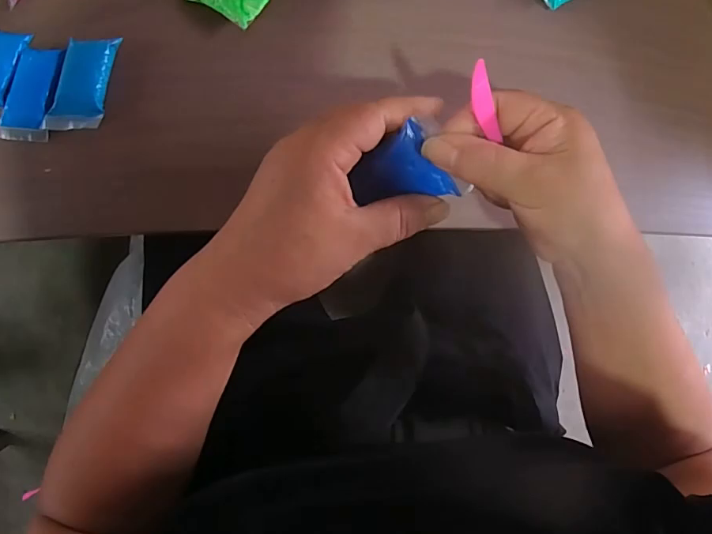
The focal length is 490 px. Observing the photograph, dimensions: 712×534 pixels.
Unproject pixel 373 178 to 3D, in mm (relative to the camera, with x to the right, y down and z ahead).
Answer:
(9, -47, 255)

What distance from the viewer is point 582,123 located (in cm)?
22.8

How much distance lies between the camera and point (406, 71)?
13.16 inches

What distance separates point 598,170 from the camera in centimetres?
22.6

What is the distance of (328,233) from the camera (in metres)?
0.23

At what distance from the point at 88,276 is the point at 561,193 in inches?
38.84

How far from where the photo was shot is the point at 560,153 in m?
0.22

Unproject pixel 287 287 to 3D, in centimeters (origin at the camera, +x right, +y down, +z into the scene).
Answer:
(-3.3, 1.0, 23.4)

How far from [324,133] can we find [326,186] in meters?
0.03

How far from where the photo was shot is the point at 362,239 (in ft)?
0.79

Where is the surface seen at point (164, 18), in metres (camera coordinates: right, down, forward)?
(-0.154, -0.190, 0.320)

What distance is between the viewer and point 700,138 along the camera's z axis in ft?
1.16

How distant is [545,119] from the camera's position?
228mm

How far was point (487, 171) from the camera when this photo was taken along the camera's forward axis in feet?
0.75
